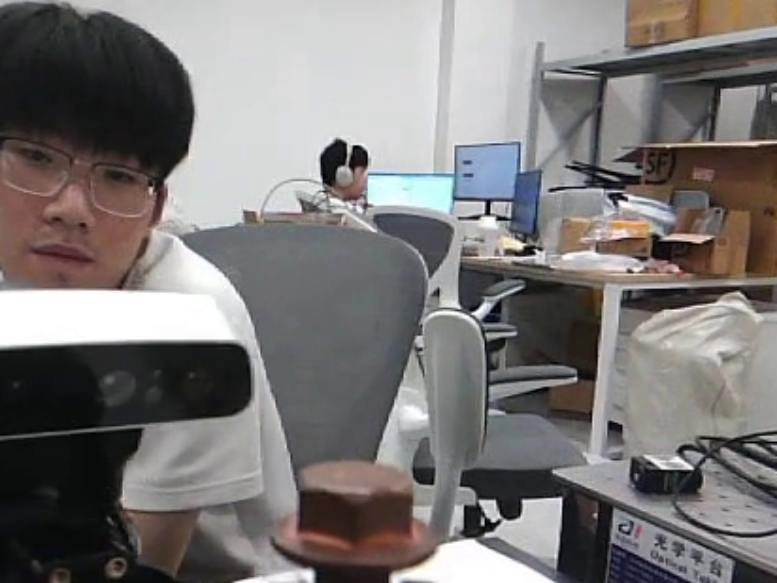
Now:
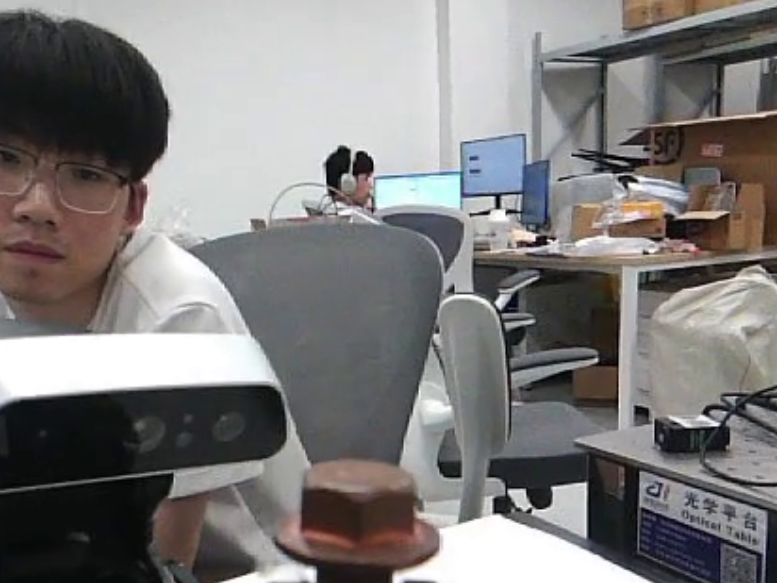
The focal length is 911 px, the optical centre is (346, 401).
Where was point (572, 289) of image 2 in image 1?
[555, 300]
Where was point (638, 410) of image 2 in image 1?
[611, 425]
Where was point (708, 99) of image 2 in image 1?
[702, 120]
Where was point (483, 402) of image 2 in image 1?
[460, 415]
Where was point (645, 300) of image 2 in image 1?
[626, 318]
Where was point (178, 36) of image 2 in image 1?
[181, 17]
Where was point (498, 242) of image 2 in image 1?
[486, 248]
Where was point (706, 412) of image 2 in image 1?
[680, 452]
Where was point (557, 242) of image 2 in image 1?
[543, 253]
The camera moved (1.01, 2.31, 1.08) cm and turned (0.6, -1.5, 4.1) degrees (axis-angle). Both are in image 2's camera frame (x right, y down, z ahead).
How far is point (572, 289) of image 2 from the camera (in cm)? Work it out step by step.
Match in image 1: (555, 300)
Lens distortion: small
Without the rotation = (555, 300) rotated by (-0.6, 1.5, -4.1) degrees = (572, 293)
Disparity in y = 293 - 289 = 4 px, too small to triangulate
Depth ≈ 366.8 cm
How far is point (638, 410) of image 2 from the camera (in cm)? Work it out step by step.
Match in image 1: (611, 425)
Lens distortion: small
Without the rotation = (611, 425) rotated by (-0.6, 1.5, -4.1) degrees = (639, 415)
Disparity in y = 415 - 410 = 5 px, too small to triangulate
Depth ≈ 344.0 cm
